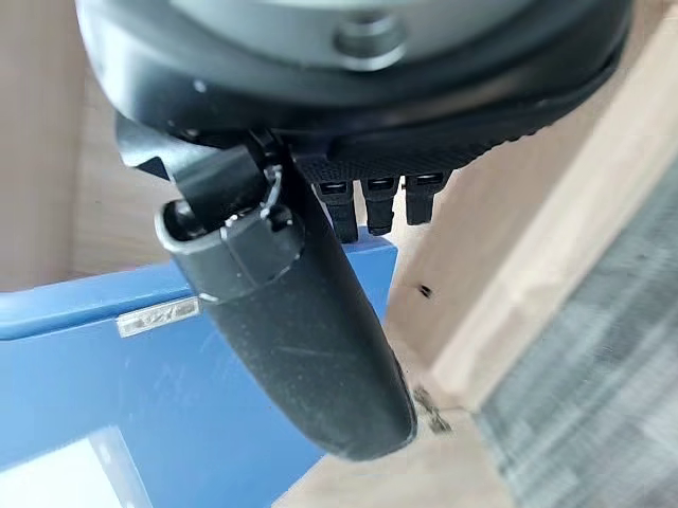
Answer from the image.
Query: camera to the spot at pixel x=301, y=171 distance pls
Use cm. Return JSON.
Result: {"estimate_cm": 7.1}
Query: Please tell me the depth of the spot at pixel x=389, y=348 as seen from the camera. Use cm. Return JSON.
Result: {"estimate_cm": 8.5}
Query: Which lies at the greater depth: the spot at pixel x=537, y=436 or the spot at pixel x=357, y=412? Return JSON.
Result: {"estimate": "spot at pixel x=537, y=436"}
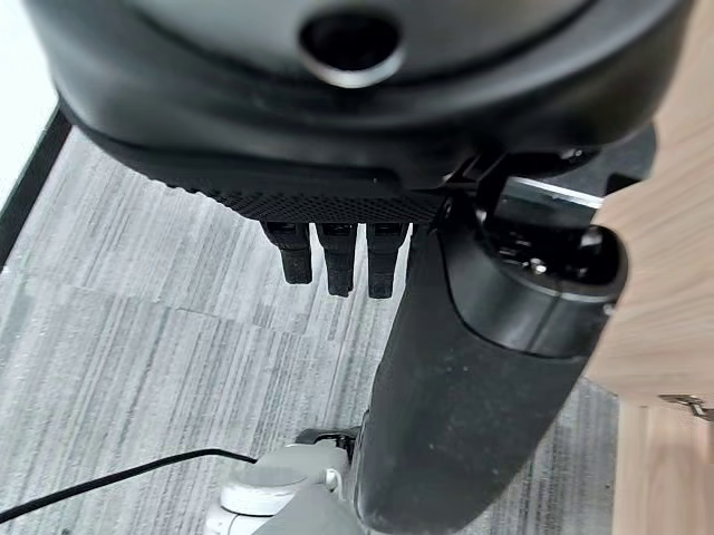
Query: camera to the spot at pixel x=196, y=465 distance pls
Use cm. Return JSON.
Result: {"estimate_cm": 52.8}
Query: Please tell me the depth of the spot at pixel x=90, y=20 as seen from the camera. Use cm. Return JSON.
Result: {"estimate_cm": 3.7}
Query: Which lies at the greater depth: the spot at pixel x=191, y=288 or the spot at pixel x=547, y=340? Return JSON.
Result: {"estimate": "spot at pixel x=191, y=288"}
